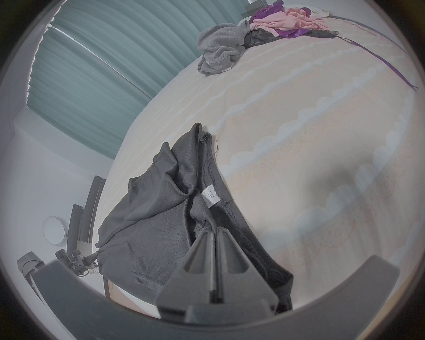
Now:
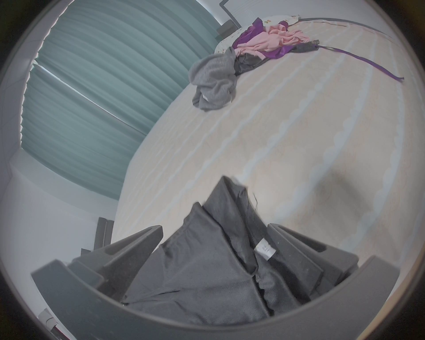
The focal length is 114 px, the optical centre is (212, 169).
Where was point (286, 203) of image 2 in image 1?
[245, 153]
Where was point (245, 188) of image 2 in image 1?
[210, 135]
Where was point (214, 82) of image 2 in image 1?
[217, 47]
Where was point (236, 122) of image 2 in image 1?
[227, 84]
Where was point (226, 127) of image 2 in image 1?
[217, 88]
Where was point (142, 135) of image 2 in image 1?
[148, 98]
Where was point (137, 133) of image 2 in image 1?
[143, 96]
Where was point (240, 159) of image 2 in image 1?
[217, 113]
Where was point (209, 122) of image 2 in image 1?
[205, 85]
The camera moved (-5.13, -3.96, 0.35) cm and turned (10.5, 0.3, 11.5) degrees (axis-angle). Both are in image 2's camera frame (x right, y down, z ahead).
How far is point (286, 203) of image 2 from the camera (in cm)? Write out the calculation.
Match in image 1: (245, 153)
Lens distortion: too large to triangulate
Depth ≈ 11.1 cm
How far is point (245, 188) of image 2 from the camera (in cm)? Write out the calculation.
Match in image 1: (210, 135)
Lens distortion: small
With the camera's turn undone = (210, 135) rotated by (-10.5, -0.3, -11.5) degrees = (205, 158)
Disparity in x = 205 - 245 = -40 px
Pixels from centre = 205 - 212 = -7 px
Depth = (focal length · move right - pixels from centre · move ahead) / disparity = (114 · (-5.13) - (-7) · 0.35) / (-40) = (-584.82 - (-2.45)) / (-40) = -582.37 / (-40) = 14.6 cm
